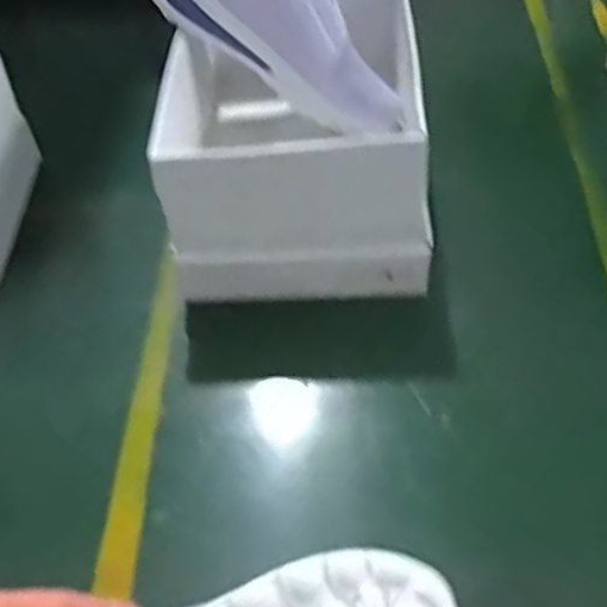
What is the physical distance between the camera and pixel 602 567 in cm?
45.6

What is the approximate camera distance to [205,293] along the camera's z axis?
58.3 centimetres

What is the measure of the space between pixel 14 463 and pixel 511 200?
43.5cm

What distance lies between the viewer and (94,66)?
1.022m

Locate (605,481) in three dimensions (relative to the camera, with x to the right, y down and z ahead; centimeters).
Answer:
(19.2, 11.3, 48.5)

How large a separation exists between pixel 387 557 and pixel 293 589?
0.051 metres

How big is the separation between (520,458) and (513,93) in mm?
378

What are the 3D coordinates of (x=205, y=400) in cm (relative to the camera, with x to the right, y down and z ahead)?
(-7.0, 6.9, 54.0)

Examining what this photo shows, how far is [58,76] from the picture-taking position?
101.4 centimetres

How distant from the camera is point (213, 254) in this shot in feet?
1.837

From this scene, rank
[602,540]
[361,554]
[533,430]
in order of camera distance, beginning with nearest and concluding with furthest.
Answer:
[361,554] < [602,540] < [533,430]

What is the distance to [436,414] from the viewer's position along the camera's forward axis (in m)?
0.522

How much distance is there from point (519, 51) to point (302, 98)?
271 millimetres

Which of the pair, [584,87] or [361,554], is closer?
[361,554]

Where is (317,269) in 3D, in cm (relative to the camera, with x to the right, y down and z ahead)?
(1.0, -2.6, 57.5)

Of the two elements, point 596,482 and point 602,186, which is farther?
point 602,186

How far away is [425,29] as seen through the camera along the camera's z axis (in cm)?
76.0

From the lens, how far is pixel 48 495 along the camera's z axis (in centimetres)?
54.1

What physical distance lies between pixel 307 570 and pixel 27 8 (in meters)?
0.872

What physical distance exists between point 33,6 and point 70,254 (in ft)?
1.621

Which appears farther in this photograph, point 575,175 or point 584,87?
point 584,87

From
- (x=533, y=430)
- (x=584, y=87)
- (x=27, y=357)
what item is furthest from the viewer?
(x=584, y=87)

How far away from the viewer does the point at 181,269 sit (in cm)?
56.5
